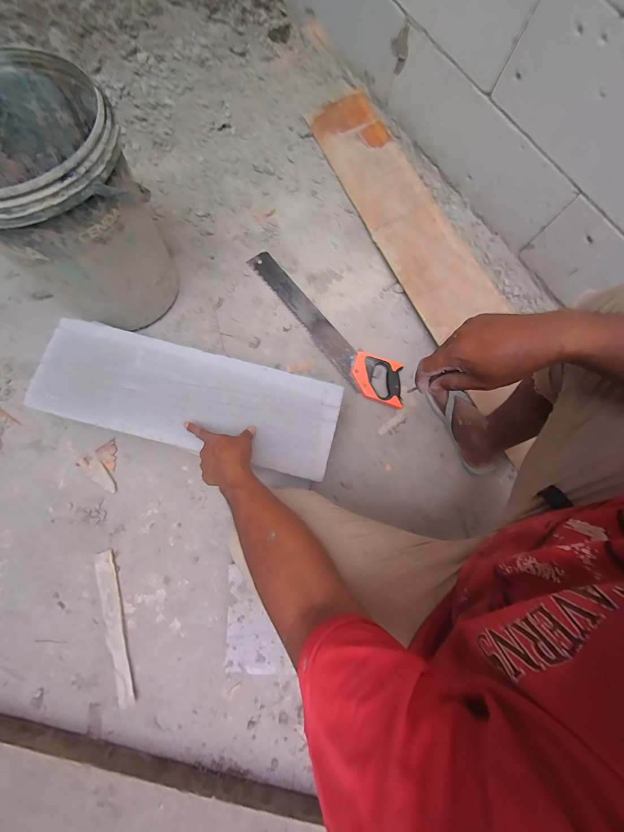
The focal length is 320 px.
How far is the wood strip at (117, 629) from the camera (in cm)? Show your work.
Endpoints: (102, 551), (127, 708)
True size ≈ 33.3 cm
Apparent size = sqrt((127 - 102)^2 + (708 - 551)^2) = 159 px
Distance from the camera = focal length * true size / apparent size = 320 * 33.3 / 159 = 67.0 cm
